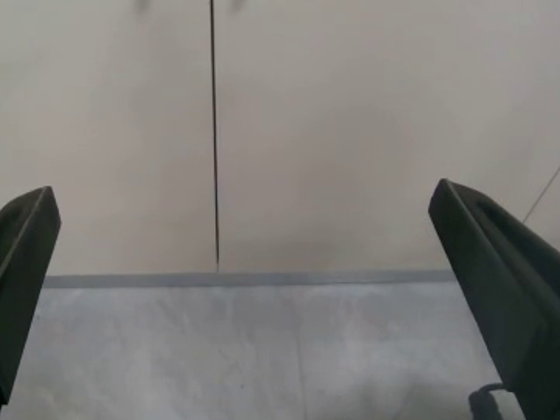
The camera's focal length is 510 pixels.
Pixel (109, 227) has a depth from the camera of 600mm.
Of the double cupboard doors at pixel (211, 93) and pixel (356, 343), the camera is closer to the double cupboard doors at pixel (211, 93).
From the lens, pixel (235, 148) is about 536mm away.
